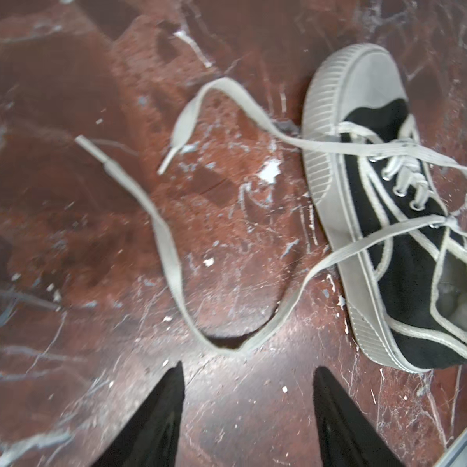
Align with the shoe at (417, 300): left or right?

right

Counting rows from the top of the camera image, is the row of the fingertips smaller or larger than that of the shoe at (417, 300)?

larger

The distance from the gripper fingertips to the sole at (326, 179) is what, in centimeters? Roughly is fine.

15

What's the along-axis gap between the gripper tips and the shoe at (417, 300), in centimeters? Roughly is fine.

7

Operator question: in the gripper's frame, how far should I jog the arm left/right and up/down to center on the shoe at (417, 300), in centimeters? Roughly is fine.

right: 11 and down: 3

